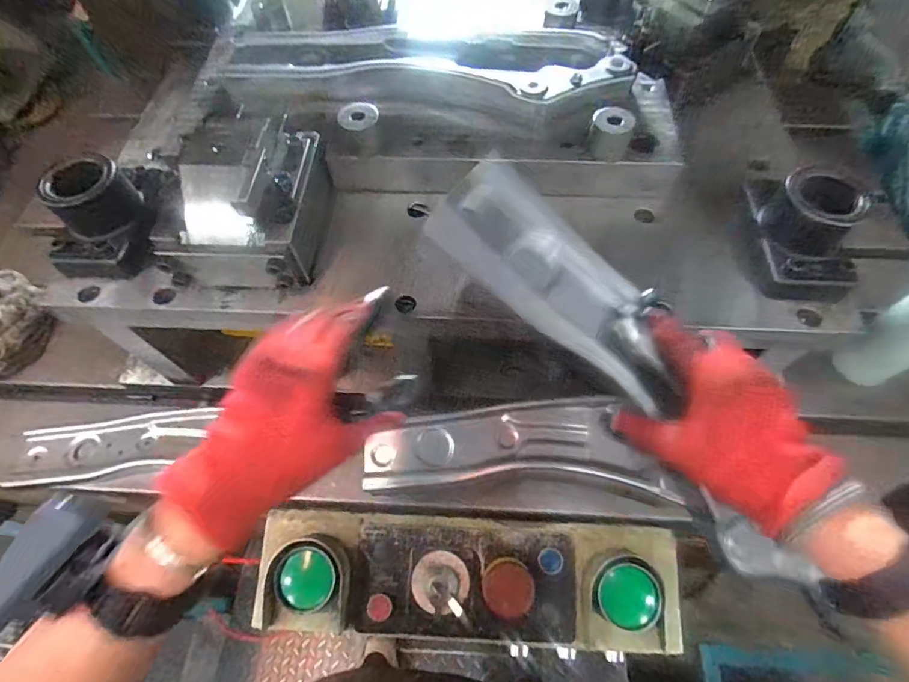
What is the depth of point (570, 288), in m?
0.339
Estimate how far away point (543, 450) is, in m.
0.505
